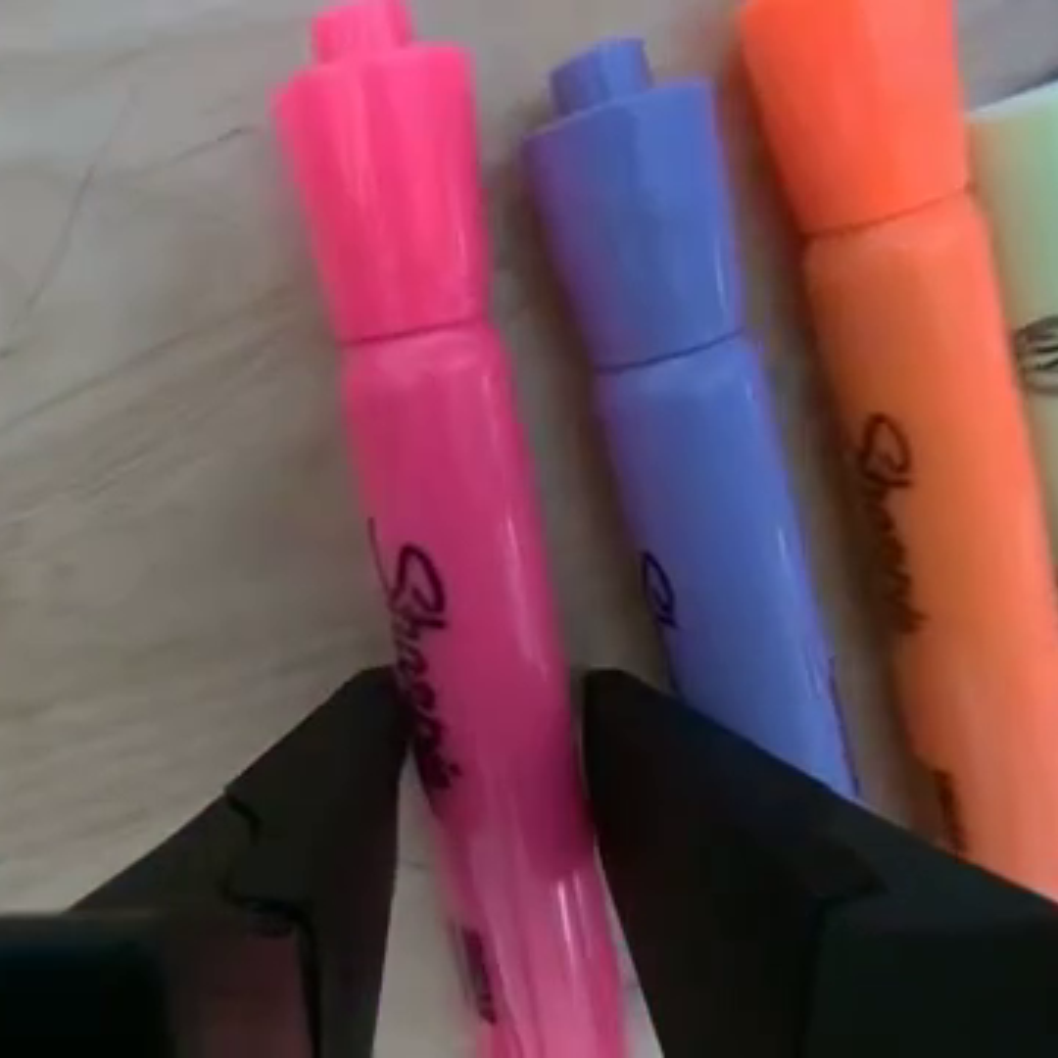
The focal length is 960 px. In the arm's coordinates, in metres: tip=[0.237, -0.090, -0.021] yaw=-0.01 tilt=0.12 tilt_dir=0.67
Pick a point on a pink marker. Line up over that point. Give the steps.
Pink marker: at (442, 559)
Where the gripper would land: (477, 704)
Gap right in the image ~ -0.006 m
Gap up in the image ~ 0.022 m
Image right, in the arm's axes = (cos(yaw), sin(yaw)) = (cos(-0.01), sin(-0.01)) = (1.000, -0.010)
Image up, in the arm's axes = (-sin(yaw), cos(yaw)) = (0.010, 1.000)
Move = gap right * image right + gap up * image up = -0.006 * (1.000, -0.010) + 0.022 * (0.010, 1.000) = (-0.006, 0.022) m
Target = tip + move = (0.237, -0.090) + (-0.006, 0.022) = (0.231, -0.068) m
Length of the move = sqrt((-0.006)**2 + 0.022**2) = 0.023 m
Lined up before moving (within 0.02 m)? 0.023 >= 0.02, so no
